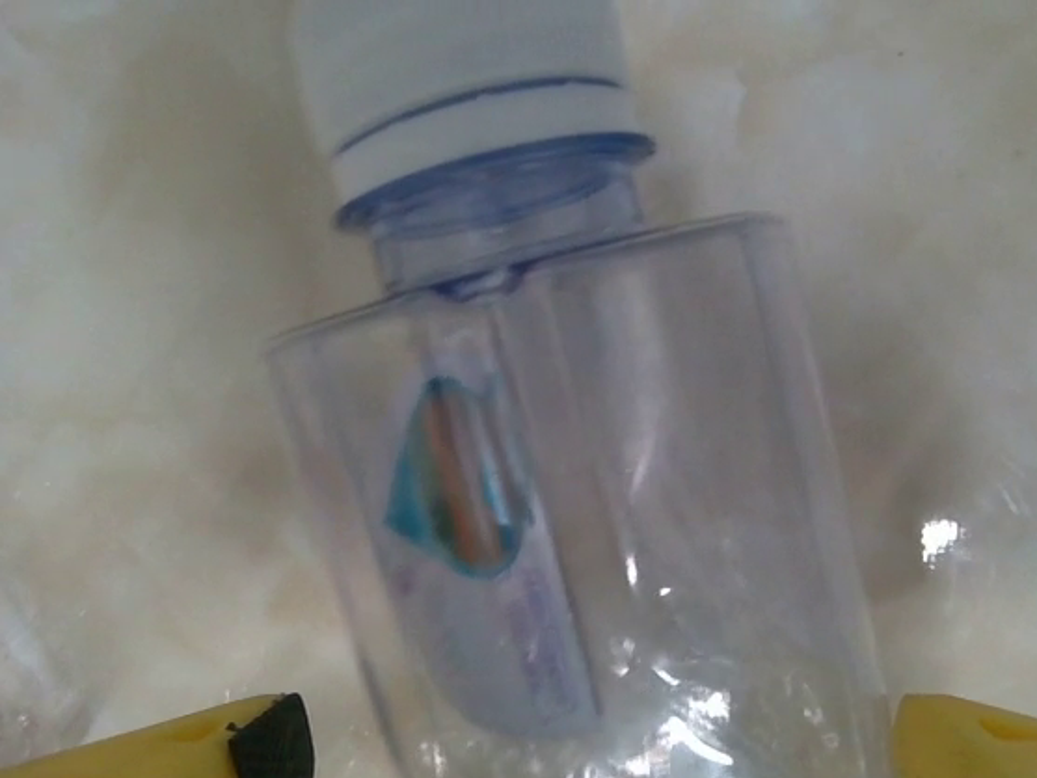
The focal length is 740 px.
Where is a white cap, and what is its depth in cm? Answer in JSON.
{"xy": [416, 84], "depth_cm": 8.6}
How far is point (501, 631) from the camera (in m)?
0.115
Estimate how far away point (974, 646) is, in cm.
11.1
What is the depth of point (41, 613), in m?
0.122
